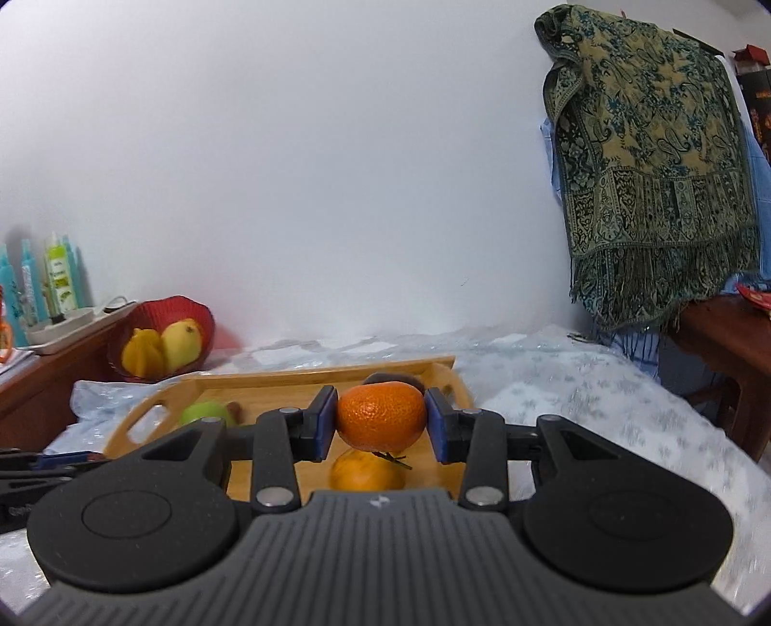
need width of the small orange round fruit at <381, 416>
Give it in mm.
Looks like 30 millimeters.
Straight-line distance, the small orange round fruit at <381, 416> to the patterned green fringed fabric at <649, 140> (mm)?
Around 741 millimeters.
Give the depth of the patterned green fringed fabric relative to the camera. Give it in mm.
497 millimeters from the camera.
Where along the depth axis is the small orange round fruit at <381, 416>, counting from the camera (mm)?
Looks like 112 millimeters.
